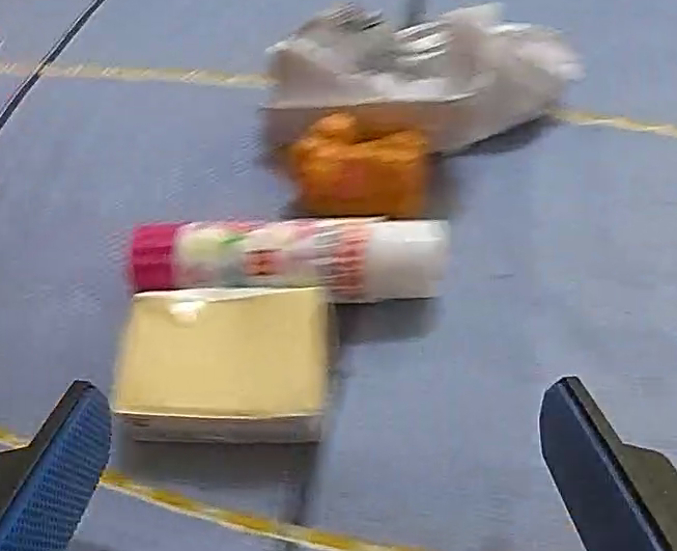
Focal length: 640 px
i need the depth for the spot at [200, 190]
About 21.2 centimetres.
the camera and the spot at [4, 345] more than 34 centimetres apart?
Nope.
Checking: how far is the spot at [54, 117] from my camera right now?
About 24.2 centimetres.
Is the spot at [111, 227] or is the spot at [141, 251] the farther one from the camera?
The spot at [111, 227].
